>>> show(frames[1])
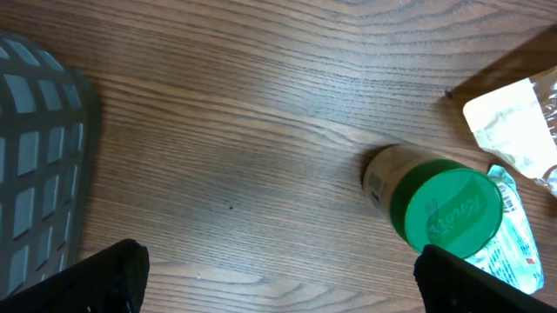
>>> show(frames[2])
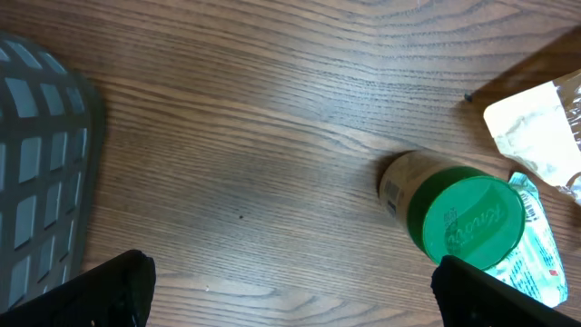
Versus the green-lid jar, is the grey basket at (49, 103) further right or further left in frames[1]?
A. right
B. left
B.
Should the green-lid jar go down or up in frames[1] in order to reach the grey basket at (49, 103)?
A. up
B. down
A.
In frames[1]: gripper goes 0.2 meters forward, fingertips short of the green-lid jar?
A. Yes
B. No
B.
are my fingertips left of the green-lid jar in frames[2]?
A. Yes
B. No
A.
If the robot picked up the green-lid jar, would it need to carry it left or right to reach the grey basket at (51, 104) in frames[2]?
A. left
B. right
A.
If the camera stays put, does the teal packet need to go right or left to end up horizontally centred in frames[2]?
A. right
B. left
B.
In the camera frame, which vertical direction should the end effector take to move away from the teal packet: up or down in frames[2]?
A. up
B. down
A.
